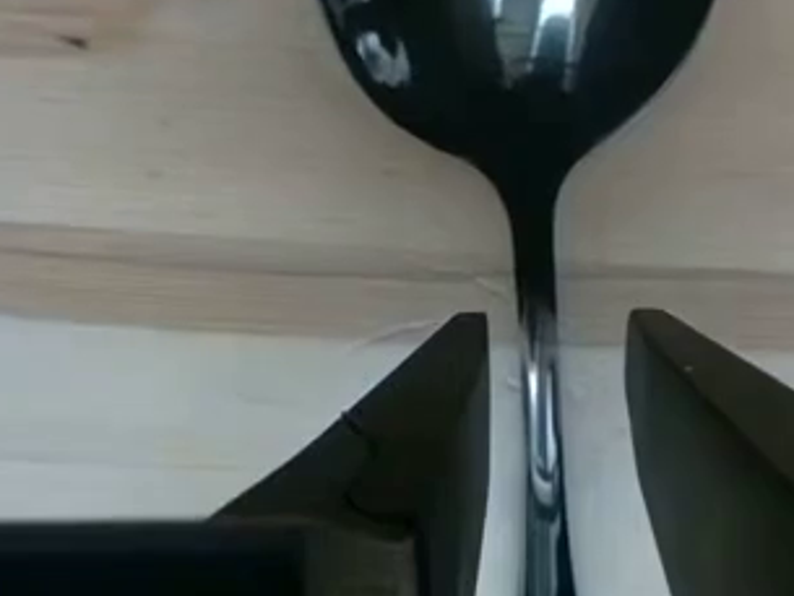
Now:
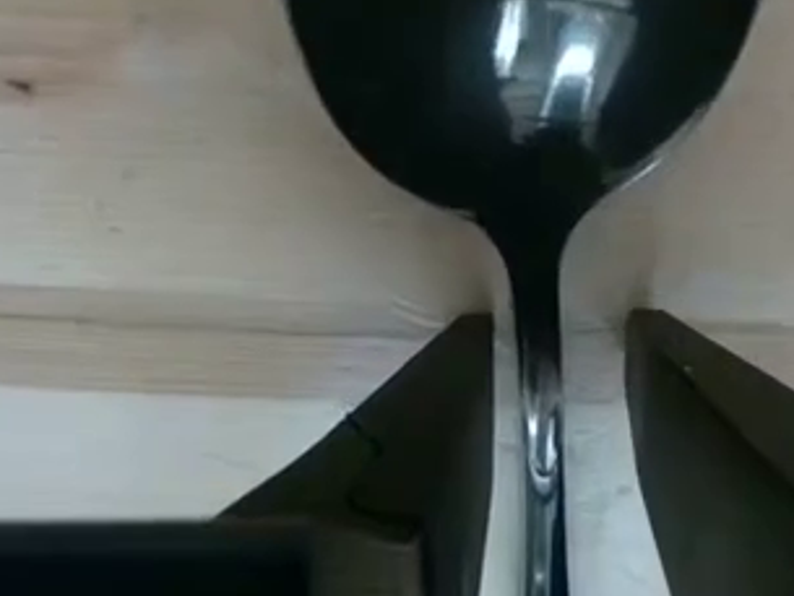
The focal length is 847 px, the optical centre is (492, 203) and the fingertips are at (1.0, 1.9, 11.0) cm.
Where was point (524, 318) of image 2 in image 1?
[523, 266]
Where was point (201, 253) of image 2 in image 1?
[233, 197]
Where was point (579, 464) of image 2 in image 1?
[576, 409]
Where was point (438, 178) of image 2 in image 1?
[441, 122]
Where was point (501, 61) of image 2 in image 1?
[493, 1]
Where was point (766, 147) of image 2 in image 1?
[741, 104]
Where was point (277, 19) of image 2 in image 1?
out of view
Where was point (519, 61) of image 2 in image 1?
out of view
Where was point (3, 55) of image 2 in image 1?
[62, 14]
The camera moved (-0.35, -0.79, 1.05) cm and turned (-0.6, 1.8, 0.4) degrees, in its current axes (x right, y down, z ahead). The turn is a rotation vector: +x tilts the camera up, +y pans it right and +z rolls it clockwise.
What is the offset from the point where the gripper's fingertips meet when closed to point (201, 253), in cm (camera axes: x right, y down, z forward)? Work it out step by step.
In image 1: (233, 197)
Lens distortion: small
Corrected for the turn = (233, 197) rotated by (0.6, -1.8, -0.4) degrees = (204, 190)
Parallax in y = 190 - 253 = -63 px
Pixels from centre = 190 - 203 = -13 px
Depth = (focal length × move down - pixels from centre × move ahead) / parallax = (847 × (-0.79) - (-13) × 1.05) / (-63) = (-669.13 - (-13.65)) / (-63) = -655.48 / (-63) = 10.4 cm
Right of the camera = (x - centre x) × depth / focal length = (201 - 492) × 10.4 / 847 = -3.6 cm
Down from the camera = (y - centre y) × depth / focal length = (253 - 203) × 10.4 / 847 = 0.6 cm
From the fingertips = (right, down, depth) - fingertips = (-3.6, 0.6, 10.4) - (1.0, 1.9, 11.0) = (-4.6, -1.3, -0.6) cm
Between the fingers? maybe
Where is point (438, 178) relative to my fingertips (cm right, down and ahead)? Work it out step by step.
In image 1: (441, 122)
Lens distortion: small
Corrected for the turn = (441, 122) rotated by (0.6, -1.8, -0.4) degrees = (414, 113)
Parallax in y = 113 - 178 = -65 px
Pixels from centre = 113 - 203 = -90 px
Depth = (focal length × move down - pixels from centre × move ahead) / parallax = (847 × (-0.79) - (-90) × 1.05) / (-65) = (-669.13 - (-94.5)) / (-65) = -574.63 / (-65) = 8.8 cm
Right of the camera = (x - centre x) × depth / focal length = (438 - 492) × 8.8 / 847 = -0.6 cm
Down from the camera = (y - centre y) × depth / focal length = (178 - 203) × 8.8 / 847 = -0.3 cm
From the fingertips = (right, down, depth) - fingertips = (-0.6, -0.3, 8.8) - (1.0, 1.9, 11.0) = (-1.6, -2.2, -2.2) cm
Between the fingers? no
